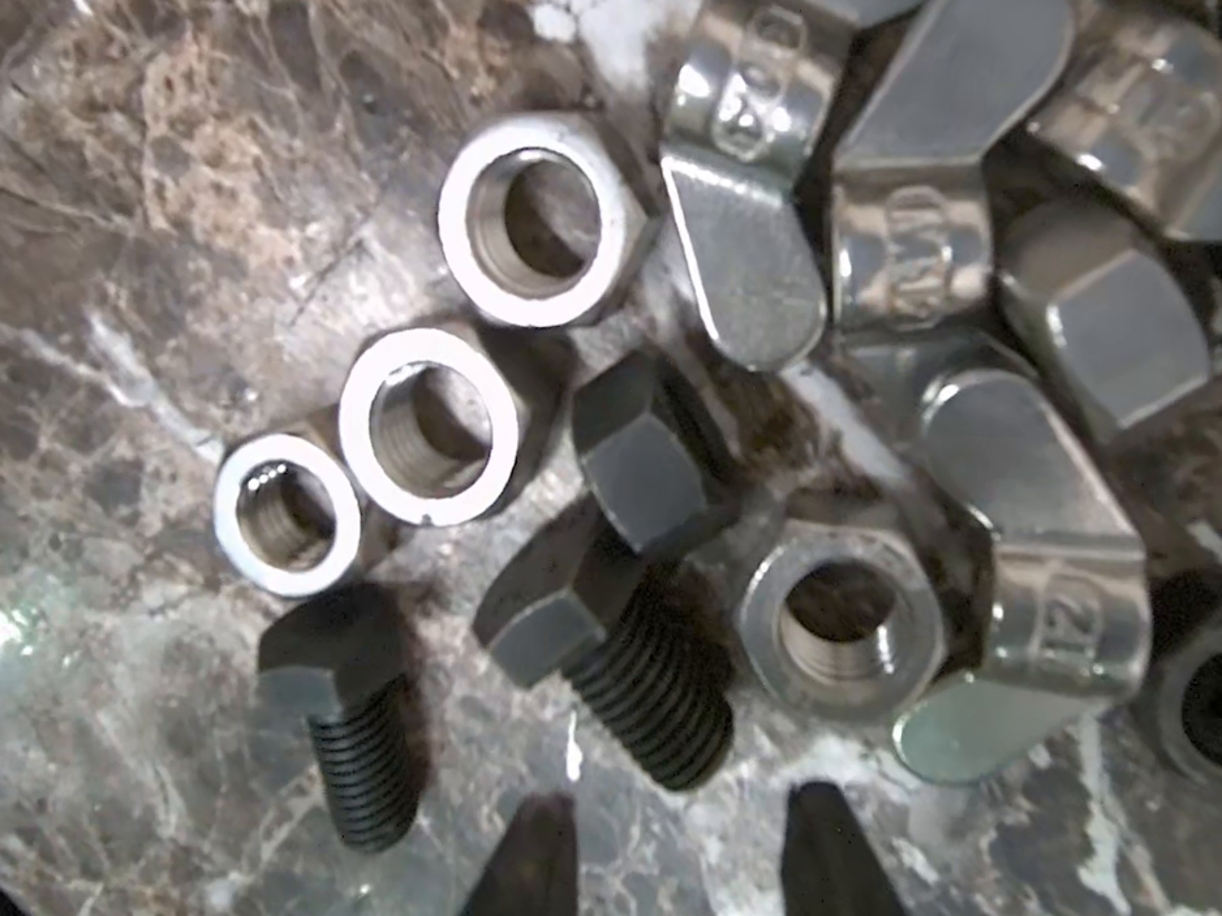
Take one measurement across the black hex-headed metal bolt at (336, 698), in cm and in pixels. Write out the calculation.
Actual span ≈ 3.3 cm
Opposite edges: (326, 593), (351, 848)
Span in the image = √((351 - 326)² + (848 - 593)²) = 256 px
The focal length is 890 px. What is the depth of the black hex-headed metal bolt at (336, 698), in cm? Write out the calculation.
Distance = focal length × actual span / span in the image = 890 × 3.3 / 256 = 11.5 cm
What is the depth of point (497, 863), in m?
0.081
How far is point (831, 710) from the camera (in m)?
0.108
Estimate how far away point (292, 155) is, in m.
0.120
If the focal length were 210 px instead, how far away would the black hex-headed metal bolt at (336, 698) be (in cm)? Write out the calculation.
Distance = focal length × actual span / span in the image = 210 × 3.3 / 256 = 2.7 cm
